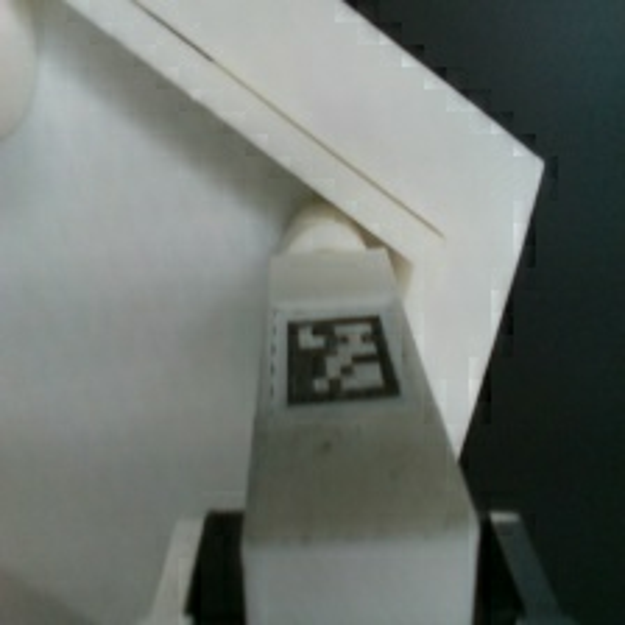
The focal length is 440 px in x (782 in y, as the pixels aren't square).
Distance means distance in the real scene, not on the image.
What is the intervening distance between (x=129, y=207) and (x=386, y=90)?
8.6cm

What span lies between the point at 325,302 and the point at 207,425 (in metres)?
0.076

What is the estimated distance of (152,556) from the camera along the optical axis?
0.164 meters

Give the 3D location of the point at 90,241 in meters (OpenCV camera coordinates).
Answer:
(-0.075, -0.012, 0.146)

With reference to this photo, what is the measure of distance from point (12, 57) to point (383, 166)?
0.366ft

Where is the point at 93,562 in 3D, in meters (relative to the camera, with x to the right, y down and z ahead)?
(-0.083, 0.053, 0.164)

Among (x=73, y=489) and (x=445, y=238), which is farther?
(x=73, y=489)

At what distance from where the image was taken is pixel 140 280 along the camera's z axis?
149 mm

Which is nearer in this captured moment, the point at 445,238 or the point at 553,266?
the point at 445,238

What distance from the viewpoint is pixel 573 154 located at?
14.7 cm

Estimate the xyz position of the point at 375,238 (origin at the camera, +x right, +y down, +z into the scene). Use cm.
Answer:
(1.7, -1.1, 12.6)

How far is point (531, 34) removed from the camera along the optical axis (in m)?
0.141

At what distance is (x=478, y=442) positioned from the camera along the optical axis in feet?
0.530

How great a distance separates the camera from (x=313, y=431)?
7.3 centimetres

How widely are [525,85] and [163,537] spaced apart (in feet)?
0.503

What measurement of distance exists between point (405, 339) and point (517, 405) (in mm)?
92

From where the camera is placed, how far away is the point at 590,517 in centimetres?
16.7

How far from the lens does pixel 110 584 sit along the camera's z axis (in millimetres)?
165

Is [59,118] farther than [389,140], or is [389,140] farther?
[59,118]

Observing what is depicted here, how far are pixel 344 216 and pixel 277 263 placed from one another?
0.028m

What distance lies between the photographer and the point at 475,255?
12.1 cm
